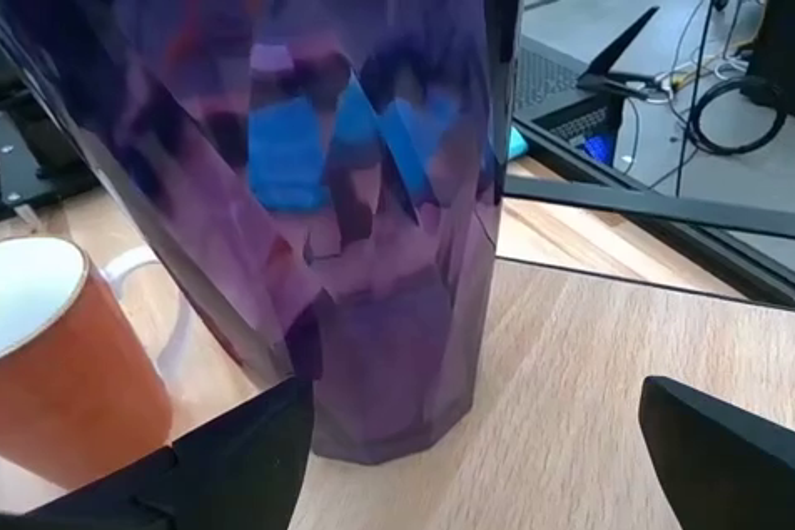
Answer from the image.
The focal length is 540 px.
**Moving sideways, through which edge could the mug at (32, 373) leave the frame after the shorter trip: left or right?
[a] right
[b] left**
b

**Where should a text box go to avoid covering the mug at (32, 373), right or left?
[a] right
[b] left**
a

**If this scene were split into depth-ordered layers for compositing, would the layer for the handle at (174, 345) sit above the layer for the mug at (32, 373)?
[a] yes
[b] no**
b

